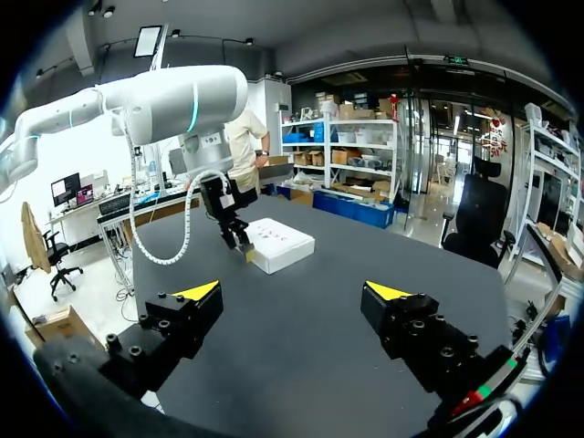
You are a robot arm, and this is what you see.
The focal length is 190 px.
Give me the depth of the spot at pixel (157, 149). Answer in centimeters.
117.5 centimeters.

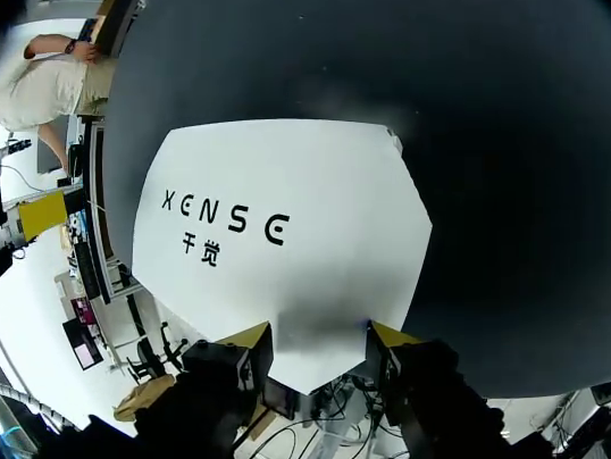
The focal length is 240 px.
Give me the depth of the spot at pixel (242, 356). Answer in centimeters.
7.2 centimeters.

